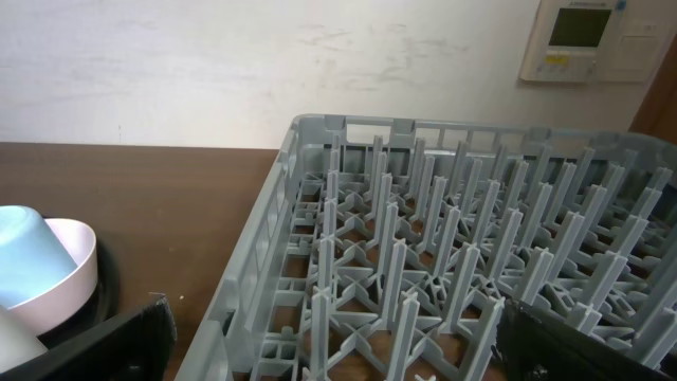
Where along the depth axis is the surface at [333, 32], counting from the camera? A rough figure will do. Write numbers in words. Answer: five hundred thirty-two millimetres
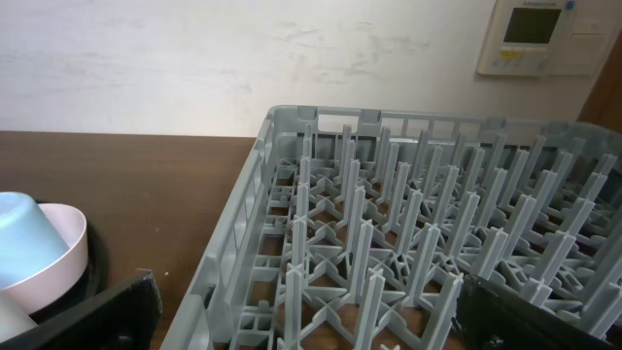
Where along the depth axis is the surface at [153, 95], counting from the camera? A rough figure will do. Write numbers in words. Answer: five hundred eighty-one millimetres
